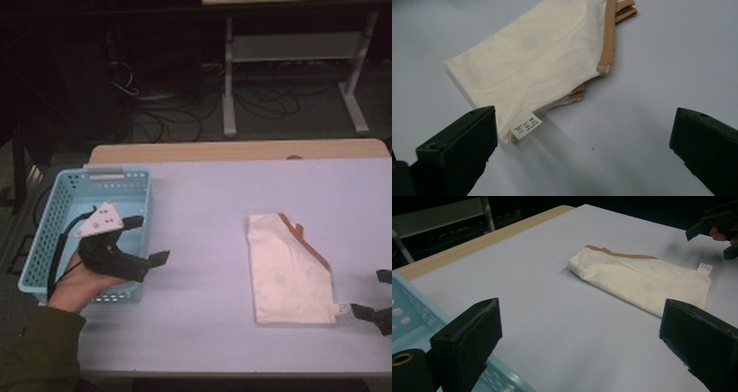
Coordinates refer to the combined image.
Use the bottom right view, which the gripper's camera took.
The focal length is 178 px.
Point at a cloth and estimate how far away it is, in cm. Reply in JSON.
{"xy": [640, 278], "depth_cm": 32.8}
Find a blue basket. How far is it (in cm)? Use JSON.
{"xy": [408, 314], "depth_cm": 21.8}
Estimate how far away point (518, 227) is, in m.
0.532
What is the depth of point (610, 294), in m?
0.303
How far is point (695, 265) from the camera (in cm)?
38.6
